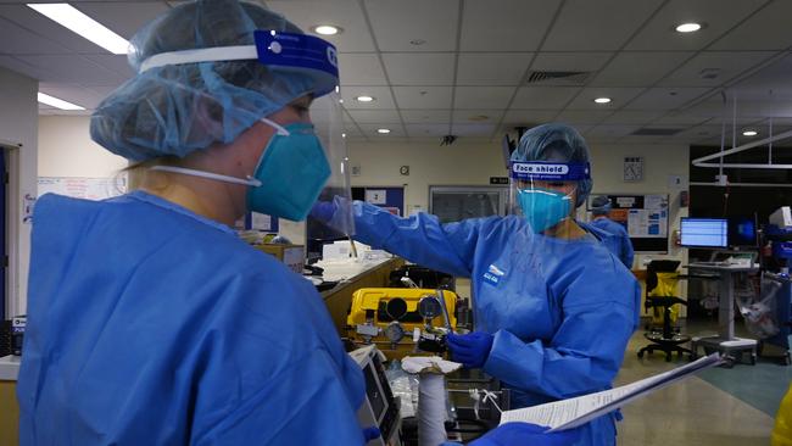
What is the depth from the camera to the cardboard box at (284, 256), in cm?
191.7
